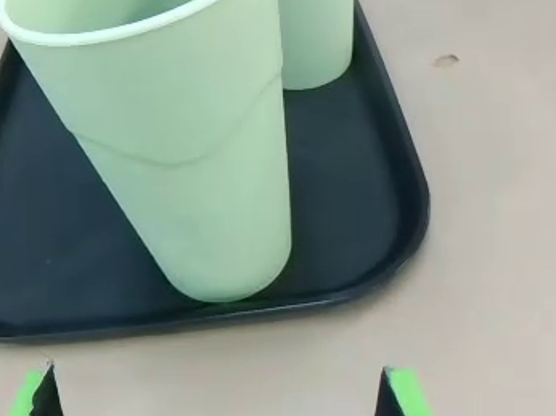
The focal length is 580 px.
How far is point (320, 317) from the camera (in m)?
0.256
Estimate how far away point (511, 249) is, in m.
0.254
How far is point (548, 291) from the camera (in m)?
0.238
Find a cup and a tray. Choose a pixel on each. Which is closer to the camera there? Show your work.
Cup: at (139, 77), depth: about 14.8 cm
Tray: at (42, 262), depth: about 30.4 cm
Compare the depths: 14.8 < 30.4
Closer: cup
